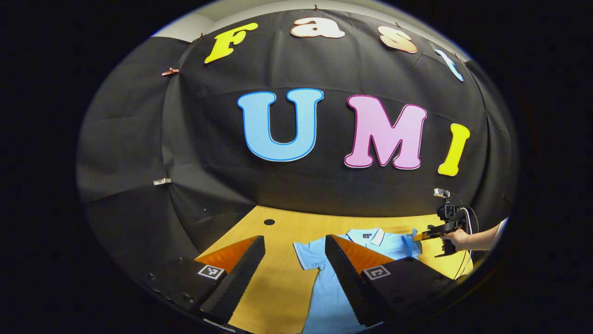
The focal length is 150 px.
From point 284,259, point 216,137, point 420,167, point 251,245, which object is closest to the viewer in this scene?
point 251,245

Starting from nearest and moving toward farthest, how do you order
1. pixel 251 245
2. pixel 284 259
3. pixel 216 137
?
pixel 251 245 < pixel 284 259 < pixel 216 137

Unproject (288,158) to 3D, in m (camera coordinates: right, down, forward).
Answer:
(-0.044, -0.052, 0.584)

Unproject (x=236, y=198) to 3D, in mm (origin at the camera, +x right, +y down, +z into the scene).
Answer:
(-338, 172, 747)

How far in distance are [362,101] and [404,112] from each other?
0.180 meters

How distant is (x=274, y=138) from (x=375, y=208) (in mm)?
596

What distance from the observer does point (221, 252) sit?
95 millimetres

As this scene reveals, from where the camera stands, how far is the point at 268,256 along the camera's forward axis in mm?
440

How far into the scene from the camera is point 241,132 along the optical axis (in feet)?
1.874

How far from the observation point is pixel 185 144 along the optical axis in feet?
1.963

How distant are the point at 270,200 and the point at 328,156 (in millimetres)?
391

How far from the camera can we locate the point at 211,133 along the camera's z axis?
1.962 ft

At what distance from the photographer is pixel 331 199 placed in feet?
2.186

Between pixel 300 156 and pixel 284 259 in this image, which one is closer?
pixel 284 259

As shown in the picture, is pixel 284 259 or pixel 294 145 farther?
pixel 294 145

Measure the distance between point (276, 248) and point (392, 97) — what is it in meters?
0.777

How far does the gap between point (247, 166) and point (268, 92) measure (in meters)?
0.372

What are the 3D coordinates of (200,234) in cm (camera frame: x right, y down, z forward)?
(-57.3, 42.0, 65.2)

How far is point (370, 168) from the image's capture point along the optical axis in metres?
0.553

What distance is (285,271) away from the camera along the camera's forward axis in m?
0.371

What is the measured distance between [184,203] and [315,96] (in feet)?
2.792

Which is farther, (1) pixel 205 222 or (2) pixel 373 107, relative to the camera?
(1) pixel 205 222

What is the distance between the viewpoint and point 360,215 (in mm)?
691
